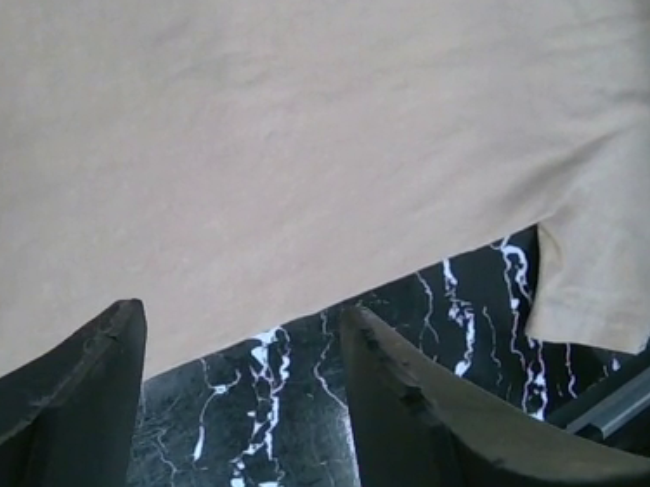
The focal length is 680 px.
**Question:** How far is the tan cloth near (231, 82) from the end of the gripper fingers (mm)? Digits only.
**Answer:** 186

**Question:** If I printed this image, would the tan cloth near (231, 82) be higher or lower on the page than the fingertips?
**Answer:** higher

